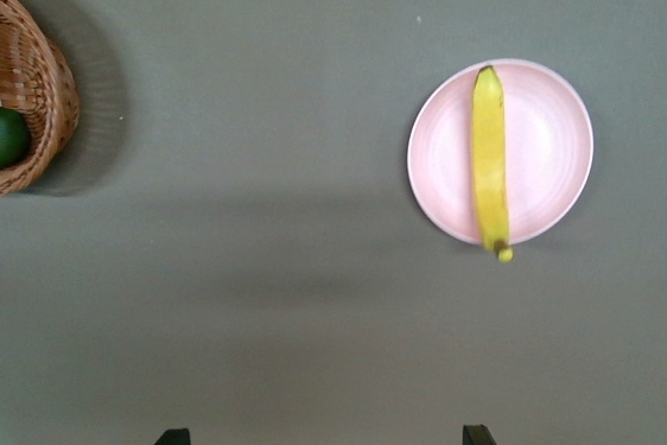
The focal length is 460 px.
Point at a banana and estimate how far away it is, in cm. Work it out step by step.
Location: (488, 107)
Edge pixels: (484, 68), (494, 251)
Size in the image = sqrt((494 - 484)^2 + (251 - 68)^2) = 183 px
Actual size ≈ 19.4 cm
Distance from the camera = focal length * actual size / size in the image = 460 * 19.4 / 183 = 48.8 cm
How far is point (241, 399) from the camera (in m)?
0.651
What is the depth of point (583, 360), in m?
0.575
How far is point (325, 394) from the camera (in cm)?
63.2
